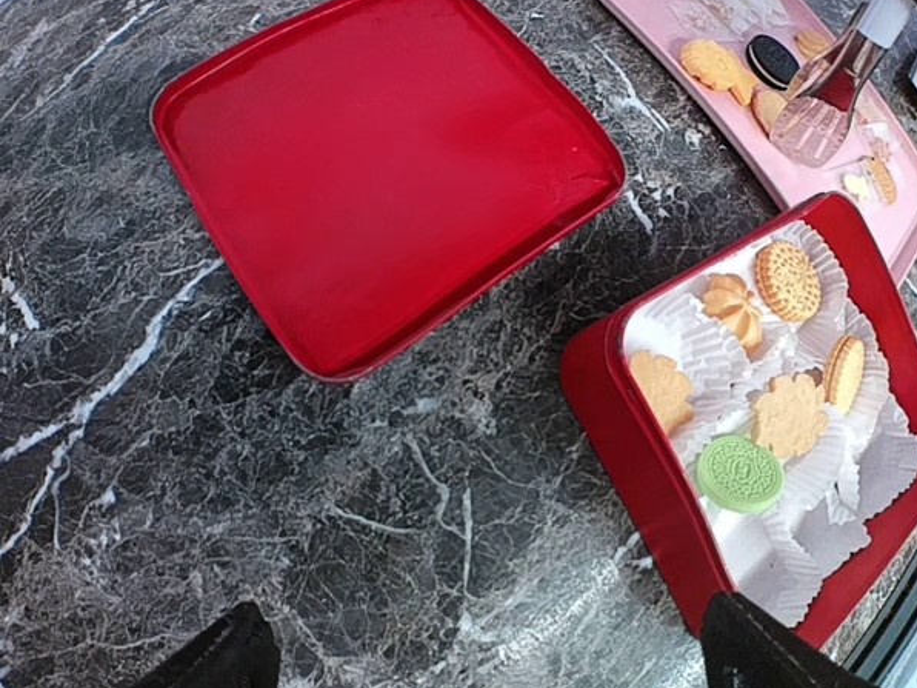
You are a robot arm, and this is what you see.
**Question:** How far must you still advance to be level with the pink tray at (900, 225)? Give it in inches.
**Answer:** 10.5

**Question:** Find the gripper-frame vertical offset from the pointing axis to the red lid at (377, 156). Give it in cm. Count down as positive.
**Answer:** -7.7

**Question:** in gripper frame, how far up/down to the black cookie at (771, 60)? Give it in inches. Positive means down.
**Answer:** -6.2

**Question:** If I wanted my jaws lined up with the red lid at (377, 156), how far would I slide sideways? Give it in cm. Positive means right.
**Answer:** -5.2

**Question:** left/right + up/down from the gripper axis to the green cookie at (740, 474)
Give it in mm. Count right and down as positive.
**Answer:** (120, 55)

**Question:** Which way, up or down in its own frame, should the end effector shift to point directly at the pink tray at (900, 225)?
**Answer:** up

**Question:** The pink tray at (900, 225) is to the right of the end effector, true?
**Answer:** Yep.

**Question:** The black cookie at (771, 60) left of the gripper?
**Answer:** Nope.

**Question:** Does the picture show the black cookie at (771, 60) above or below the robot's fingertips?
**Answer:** Above.

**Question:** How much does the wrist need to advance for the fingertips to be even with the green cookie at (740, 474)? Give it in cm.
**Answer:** 12.0

